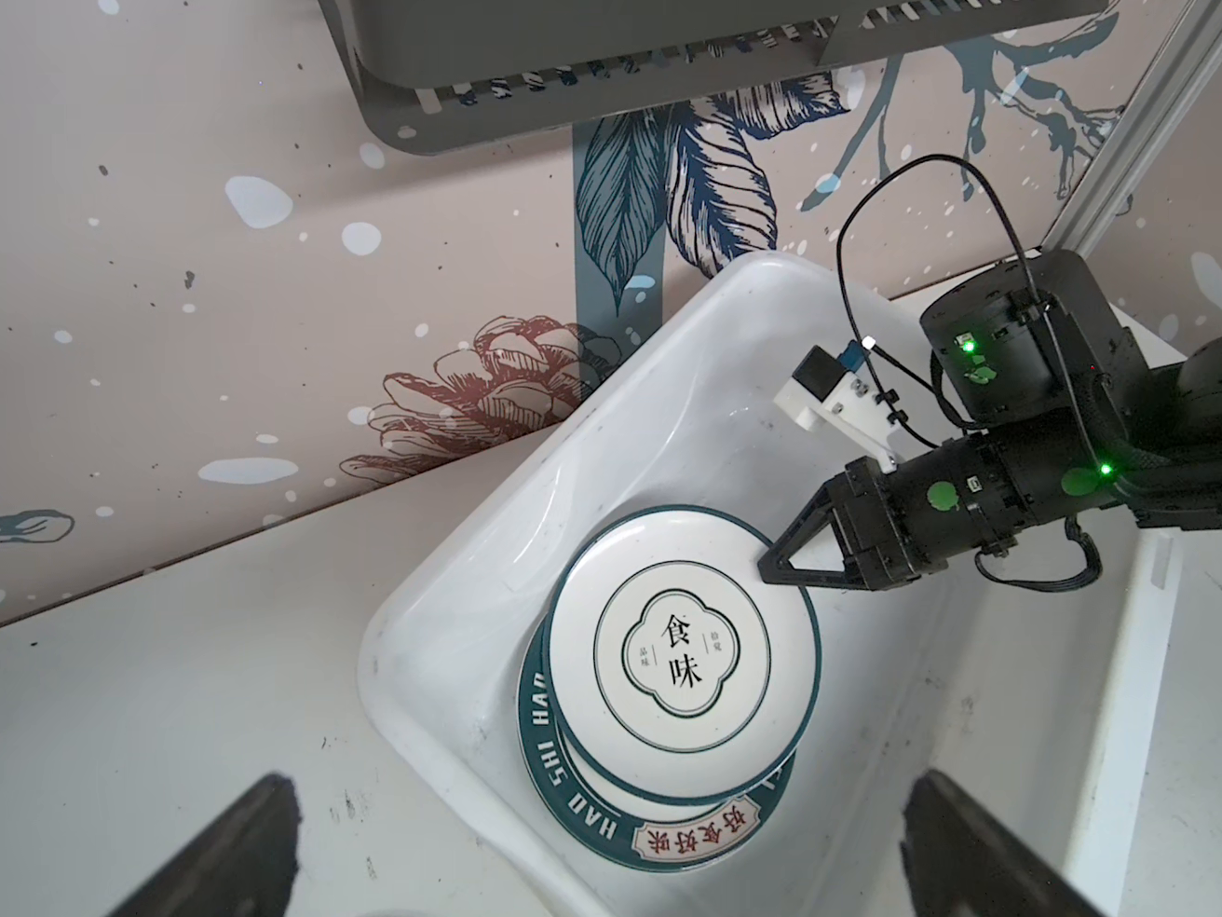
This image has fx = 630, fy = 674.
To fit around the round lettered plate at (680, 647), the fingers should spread 0.18 m.
